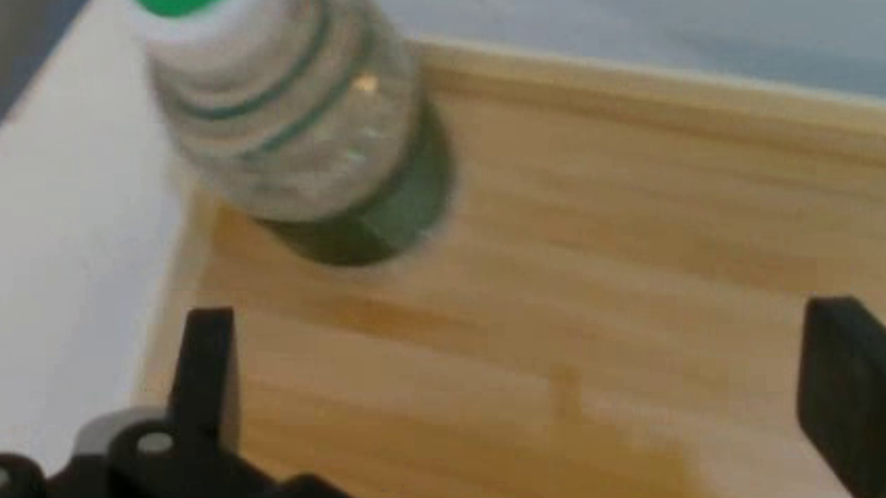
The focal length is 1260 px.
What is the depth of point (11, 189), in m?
0.46
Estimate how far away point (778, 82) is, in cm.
39.2
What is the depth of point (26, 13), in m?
0.79
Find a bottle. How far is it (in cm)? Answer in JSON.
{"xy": [288, 86], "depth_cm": 26.0}
